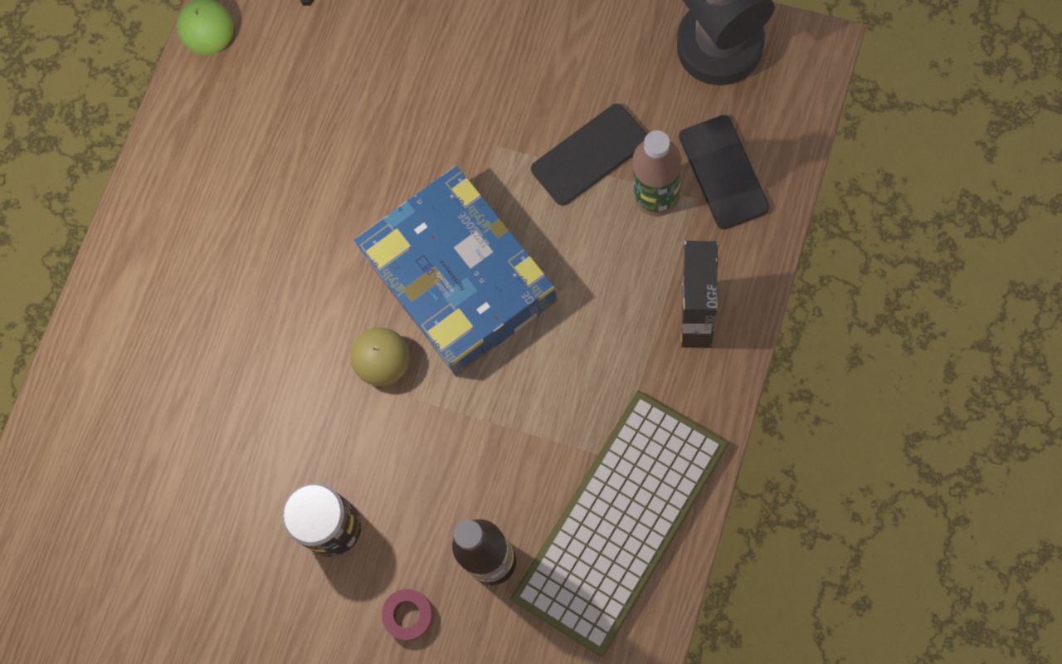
the phone at pixel column 723, row 172 depth - 1.8 metres
extra depth of the spot at pixel column 1035, row 246 over the bottle at pixel column 656, row 174 - 0.8 metres
less depth (the spot at pixel column 642, row 507 vs the spot at pixel column 780, row 0) - The spot at pixel column 642, row 507
distance the spot at pixel column 472, row 275 to the spot at pixel column 751, row 63 - 0.5 metres
the spot at pixel column 472, row 275 z-depth - 1.8 metres
